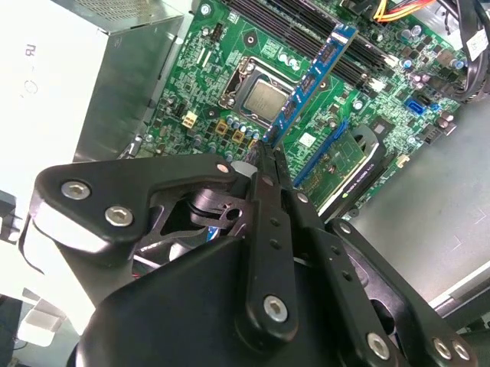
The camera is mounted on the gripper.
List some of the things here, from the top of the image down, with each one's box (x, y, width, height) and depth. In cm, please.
1. green expansion card: [139, 0, 323, 216], 26.6 cm
2. black cable bundle: [430, 0, 60, 103], 18.3 cm
3. metal power supply box: [0, 0, 184, 197], 14.0 cm

